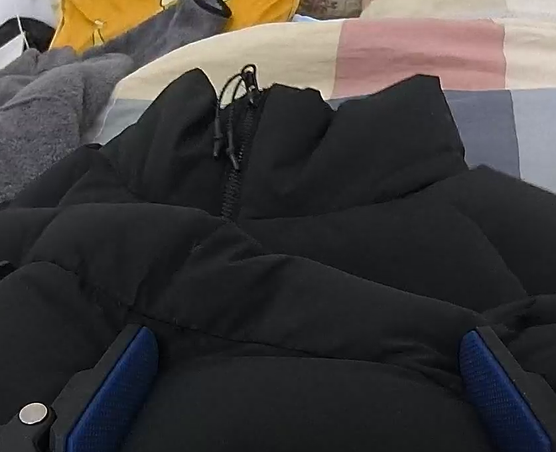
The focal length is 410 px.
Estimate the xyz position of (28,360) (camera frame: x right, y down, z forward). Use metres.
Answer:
(-0.077, 0.041, 0.104)

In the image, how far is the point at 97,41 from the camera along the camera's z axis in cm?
70.4

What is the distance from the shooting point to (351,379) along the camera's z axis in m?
0.10

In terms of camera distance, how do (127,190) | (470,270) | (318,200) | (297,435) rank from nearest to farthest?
(297,435), (470,270), (318,200), (127,190)

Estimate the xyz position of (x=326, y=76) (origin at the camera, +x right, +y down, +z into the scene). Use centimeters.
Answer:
(4.8, -15.1, 39.4)

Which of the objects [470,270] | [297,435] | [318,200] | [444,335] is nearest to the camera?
[297,435]

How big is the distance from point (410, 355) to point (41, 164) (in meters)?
0.36

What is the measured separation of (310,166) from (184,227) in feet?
0.29

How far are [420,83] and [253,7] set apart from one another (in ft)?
1.56

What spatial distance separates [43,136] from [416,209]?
350mm

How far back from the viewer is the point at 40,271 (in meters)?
0.12

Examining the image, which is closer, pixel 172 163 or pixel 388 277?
pixel 388 277

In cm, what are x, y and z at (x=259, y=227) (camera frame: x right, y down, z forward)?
(-0.8, 0.1, 18.0)

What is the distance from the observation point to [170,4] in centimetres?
62.6

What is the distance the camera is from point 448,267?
0.14 meters

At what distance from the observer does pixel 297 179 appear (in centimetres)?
19.7

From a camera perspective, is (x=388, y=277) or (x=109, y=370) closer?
(x=109, y=370)

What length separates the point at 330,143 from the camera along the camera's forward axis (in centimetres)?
20.5

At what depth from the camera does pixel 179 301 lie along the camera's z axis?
4.75 inches

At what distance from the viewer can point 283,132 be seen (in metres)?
0.21

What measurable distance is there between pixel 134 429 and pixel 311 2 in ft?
2.74

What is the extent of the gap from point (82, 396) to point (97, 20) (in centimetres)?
88.4

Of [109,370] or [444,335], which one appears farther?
[444,335]
